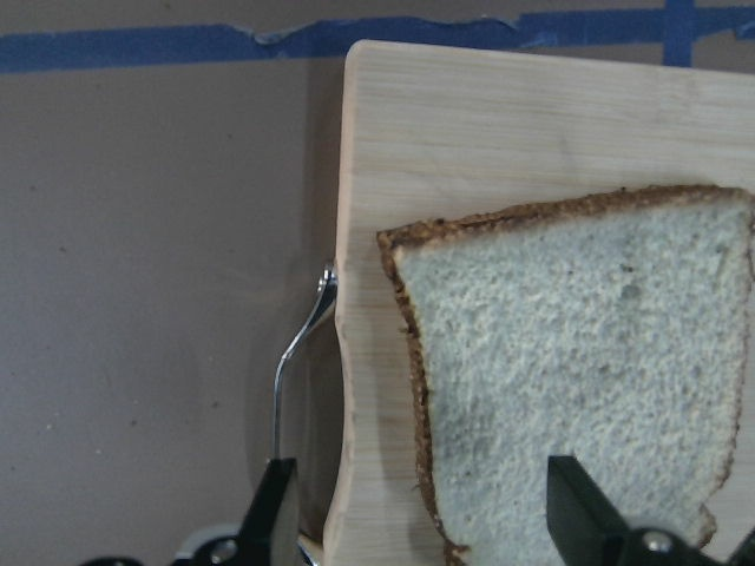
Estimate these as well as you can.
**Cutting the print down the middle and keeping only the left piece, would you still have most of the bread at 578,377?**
no

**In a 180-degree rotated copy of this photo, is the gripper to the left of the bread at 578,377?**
no

